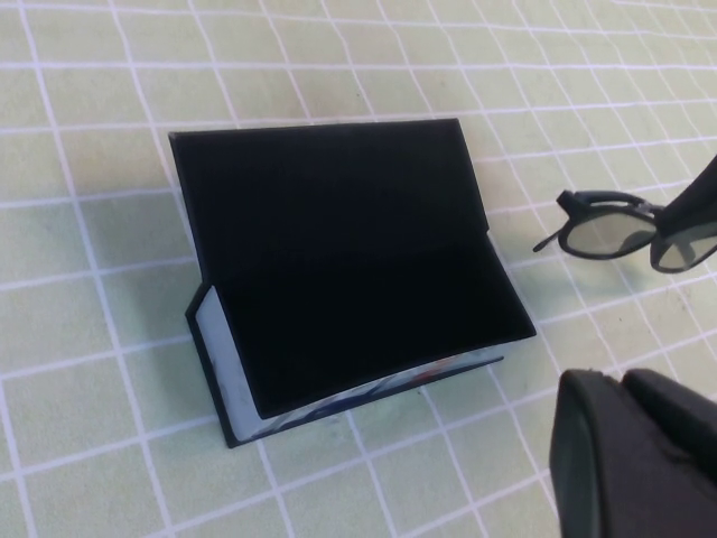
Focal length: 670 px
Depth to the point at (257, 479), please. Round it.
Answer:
30 centimetres
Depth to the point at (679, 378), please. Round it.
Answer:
44 centimetres
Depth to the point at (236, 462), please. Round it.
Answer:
30 centimetres
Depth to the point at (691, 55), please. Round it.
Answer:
65 centimetres
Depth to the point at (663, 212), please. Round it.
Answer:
38 centimetres
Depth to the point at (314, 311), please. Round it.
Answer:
29 centimetres
